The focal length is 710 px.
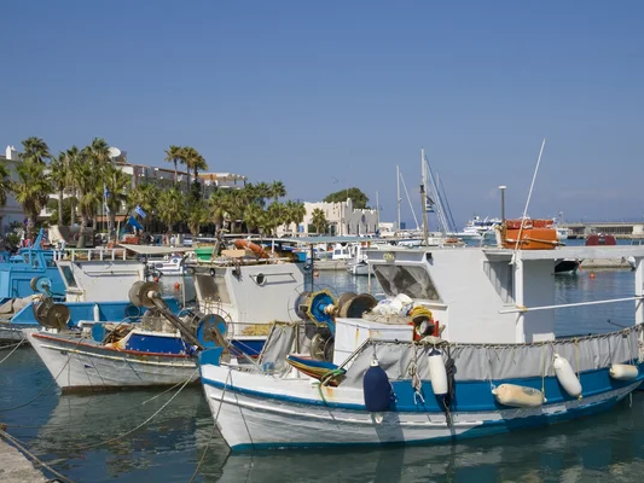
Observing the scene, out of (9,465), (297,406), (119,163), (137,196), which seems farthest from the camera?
(119,163)

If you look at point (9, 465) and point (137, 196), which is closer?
point (9, 465)

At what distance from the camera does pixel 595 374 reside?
1395cm

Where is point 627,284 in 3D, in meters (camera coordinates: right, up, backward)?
(22.62, -3.18, -52.46)

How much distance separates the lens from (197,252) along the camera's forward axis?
20178 mm

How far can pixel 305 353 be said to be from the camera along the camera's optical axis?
15.0 meters

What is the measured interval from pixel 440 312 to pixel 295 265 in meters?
6.28

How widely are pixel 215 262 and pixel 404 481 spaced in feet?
29.2

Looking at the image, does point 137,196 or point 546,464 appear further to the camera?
point 137,196

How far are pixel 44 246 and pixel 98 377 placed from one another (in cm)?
1986

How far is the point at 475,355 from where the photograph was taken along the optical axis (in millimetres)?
12353

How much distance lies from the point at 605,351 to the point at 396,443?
4.90 metres

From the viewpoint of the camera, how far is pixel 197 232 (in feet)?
228

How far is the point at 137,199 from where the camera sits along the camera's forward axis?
60.7 metres

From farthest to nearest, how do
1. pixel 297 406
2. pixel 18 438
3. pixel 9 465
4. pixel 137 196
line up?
pixel 137 196, pixel 18 438, pixel 297 406, pixel 9 465

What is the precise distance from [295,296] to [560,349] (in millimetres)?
7776

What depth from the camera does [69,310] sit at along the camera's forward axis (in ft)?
69.3

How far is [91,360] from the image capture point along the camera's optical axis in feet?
58.1

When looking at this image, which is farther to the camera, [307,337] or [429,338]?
[307,337]

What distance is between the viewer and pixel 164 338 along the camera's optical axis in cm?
1779

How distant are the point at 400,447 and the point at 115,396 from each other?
27.7 feet

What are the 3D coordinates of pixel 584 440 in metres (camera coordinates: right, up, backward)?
(4.95, -3.75, -13.40)

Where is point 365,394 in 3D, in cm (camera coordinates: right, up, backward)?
(69, -244, -1137)
